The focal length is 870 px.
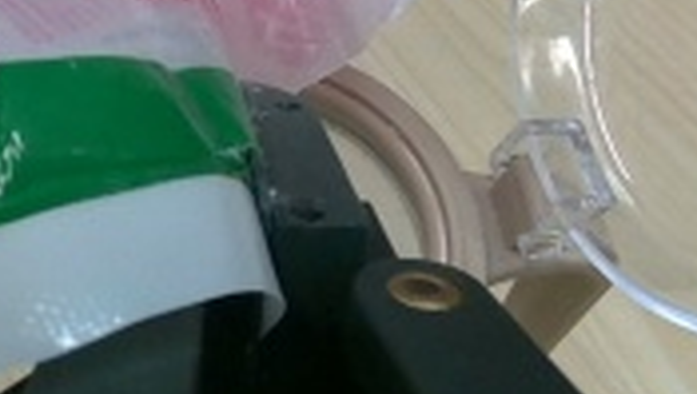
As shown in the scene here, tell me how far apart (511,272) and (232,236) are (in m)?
0.09

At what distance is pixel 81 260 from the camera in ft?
0.23

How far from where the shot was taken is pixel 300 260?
8.4cm

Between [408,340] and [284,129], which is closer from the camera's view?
[408,340]

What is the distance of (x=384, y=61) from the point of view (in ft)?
0.94

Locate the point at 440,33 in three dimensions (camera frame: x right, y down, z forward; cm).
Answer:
(2.9, -5.5, 29.8)

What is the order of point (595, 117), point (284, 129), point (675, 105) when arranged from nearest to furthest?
1. point (284, 129)
2. point (595, 117)
3. point (675, 105)

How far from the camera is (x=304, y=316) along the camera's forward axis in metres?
0.08

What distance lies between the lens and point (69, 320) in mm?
70

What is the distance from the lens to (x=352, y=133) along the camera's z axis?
0.17m

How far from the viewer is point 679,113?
29.7cm

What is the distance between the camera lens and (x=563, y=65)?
0.15 m

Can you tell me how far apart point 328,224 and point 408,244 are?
79mm

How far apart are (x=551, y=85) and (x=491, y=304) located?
8.5 cm

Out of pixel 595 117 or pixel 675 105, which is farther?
pixel 675 105

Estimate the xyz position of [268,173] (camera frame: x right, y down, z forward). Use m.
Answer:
(-0.008, -0.003, 0.092)

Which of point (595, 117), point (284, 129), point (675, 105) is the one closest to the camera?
point (284, 129)

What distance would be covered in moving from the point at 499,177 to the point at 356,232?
81mm

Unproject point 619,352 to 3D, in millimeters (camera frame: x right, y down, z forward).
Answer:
(68, 39, 254)

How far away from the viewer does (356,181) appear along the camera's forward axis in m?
0.17

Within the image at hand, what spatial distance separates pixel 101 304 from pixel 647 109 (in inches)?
10.01

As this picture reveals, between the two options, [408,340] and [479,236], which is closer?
[408,340]
